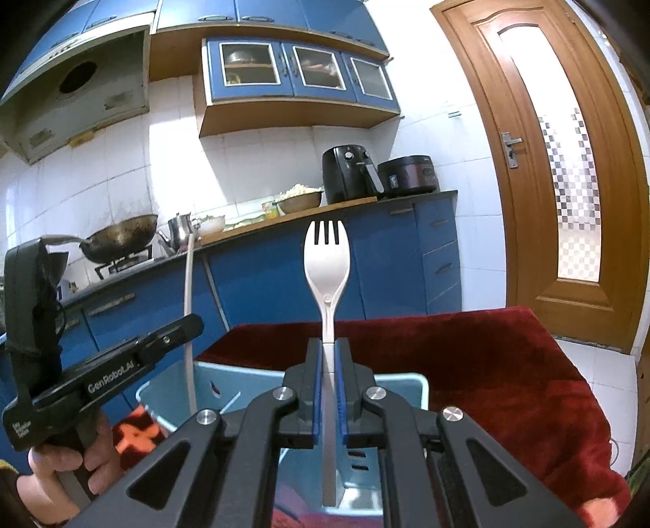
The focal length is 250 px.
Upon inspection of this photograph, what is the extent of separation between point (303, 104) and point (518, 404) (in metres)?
1.22

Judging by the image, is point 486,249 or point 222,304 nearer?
point 222,304

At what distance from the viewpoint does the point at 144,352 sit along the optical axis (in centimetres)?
10.6

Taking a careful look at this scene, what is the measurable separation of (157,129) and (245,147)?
0.47 metres

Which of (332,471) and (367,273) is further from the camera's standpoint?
(367,273)

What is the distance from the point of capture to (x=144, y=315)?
504mm

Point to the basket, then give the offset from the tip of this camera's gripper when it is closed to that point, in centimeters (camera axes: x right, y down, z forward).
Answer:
(422, 390), offset (4.4, 1.4, -2.7)

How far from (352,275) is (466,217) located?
0.82 meters

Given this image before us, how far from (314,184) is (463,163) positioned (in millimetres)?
824

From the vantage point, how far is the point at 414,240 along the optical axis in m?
1.02

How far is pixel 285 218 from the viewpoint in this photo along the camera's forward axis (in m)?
0.67

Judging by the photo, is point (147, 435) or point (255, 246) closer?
point (147, 435)

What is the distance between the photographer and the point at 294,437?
6.6cm

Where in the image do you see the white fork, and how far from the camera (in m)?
(327, 260), 0.144 m

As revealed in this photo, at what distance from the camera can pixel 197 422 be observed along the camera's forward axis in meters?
0.06

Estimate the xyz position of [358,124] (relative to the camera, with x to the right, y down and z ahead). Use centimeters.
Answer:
(20.1, -98.3, 131.8)

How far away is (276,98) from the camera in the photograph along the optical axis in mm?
808

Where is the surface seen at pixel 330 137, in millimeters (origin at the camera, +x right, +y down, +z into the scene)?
(25, -858, 1303)

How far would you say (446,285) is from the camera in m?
1.22
